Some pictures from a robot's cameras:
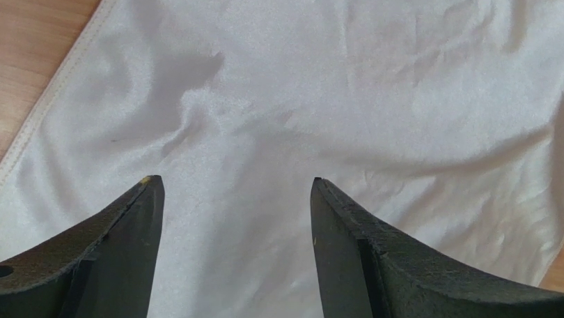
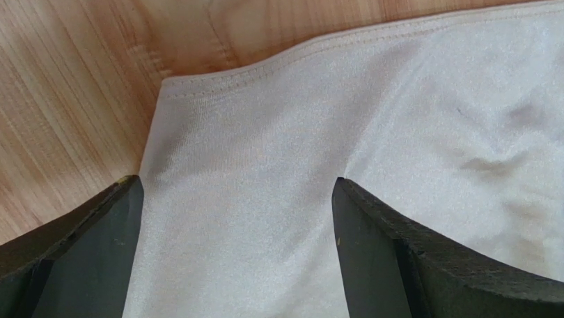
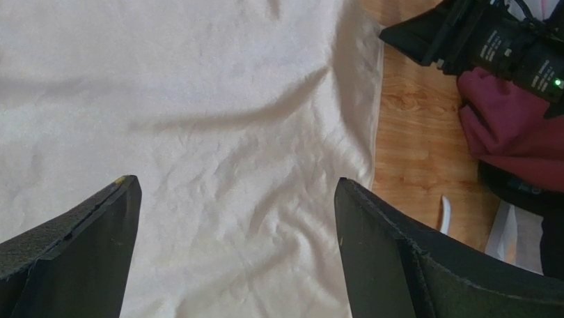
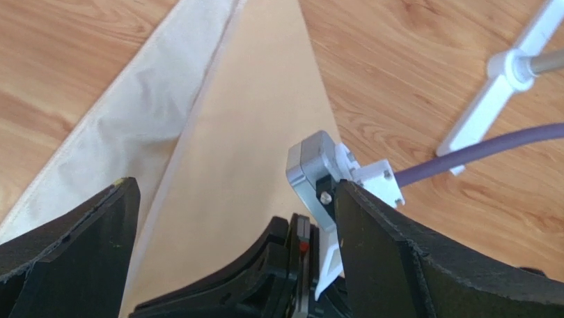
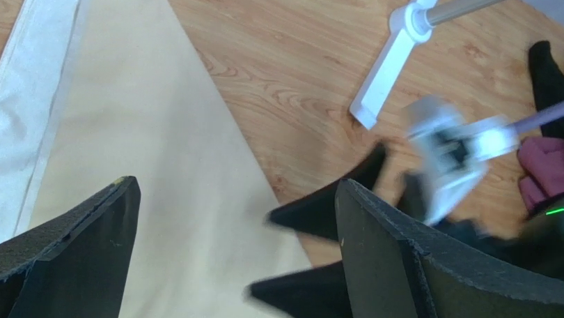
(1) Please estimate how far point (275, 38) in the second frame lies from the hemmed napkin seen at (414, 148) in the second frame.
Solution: 9.4 centimetres
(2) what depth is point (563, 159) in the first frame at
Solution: 46.0 centimetres
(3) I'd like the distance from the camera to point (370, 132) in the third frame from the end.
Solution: 55.7 centimetres
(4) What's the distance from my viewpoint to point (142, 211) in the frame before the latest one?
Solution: 39.2 centimetres
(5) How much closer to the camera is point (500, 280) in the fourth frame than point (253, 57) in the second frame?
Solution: 10.1 centimetres
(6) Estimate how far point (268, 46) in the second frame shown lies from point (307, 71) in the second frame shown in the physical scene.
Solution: 2.1 centimetres
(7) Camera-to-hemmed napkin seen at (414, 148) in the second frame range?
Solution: 22.6 centimetres
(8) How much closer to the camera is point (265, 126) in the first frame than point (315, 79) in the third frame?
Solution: 18.7 centimetres
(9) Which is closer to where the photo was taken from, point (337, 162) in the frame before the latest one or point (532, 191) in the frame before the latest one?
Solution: point (337, 162) in the frame before the latest one
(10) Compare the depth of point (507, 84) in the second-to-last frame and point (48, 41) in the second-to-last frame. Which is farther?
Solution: point (507, 84) in the second-to-last frame
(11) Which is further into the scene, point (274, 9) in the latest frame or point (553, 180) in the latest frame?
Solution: point (553, 180) in the latest frame
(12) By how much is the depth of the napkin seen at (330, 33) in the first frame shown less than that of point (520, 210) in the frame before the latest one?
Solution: 29.6 centimetres
